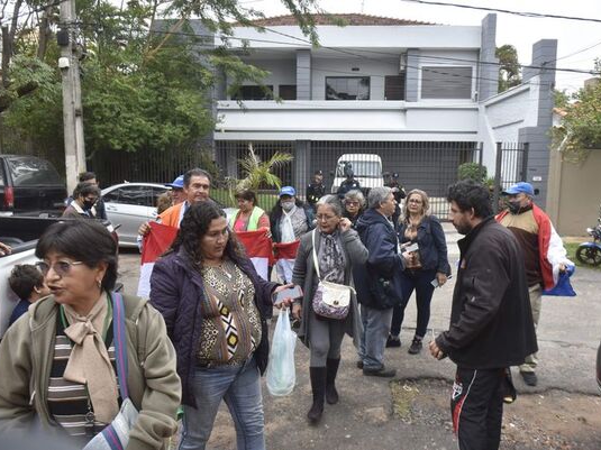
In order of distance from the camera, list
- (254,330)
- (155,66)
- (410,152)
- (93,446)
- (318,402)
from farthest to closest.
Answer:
(410,152) > (155,66) > (318,402) > (254,330) > (93,446)

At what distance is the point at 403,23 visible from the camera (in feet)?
91.3

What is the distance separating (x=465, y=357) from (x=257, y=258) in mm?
2569

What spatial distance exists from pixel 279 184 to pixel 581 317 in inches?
314

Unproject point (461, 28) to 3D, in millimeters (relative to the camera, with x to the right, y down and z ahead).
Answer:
(7356, -9003, 22363)

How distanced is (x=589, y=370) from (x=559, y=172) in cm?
986

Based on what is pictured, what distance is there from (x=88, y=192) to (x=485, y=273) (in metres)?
4.53

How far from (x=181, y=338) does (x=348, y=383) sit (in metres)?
2.42

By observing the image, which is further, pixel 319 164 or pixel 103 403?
pixel 319 164

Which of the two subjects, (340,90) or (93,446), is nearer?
(93,446)

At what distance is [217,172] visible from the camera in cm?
1635

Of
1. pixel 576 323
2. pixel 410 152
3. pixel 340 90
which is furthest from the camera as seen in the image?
pixel 340 90

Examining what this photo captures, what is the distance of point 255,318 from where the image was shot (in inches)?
109

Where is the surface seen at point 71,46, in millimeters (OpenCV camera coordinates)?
(-4274, -3332, 9167)

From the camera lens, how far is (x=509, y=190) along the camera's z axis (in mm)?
4675

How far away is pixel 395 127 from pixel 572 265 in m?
18.2

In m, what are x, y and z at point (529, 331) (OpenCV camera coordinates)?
(1.34, 0.63, 2.86)

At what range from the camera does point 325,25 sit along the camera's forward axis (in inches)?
913

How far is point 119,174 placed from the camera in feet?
53.6

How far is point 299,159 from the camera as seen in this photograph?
2225 cm

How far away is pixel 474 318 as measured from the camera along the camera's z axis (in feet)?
8.80

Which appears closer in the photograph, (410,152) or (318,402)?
(318,402)

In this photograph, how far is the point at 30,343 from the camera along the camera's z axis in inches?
68.7
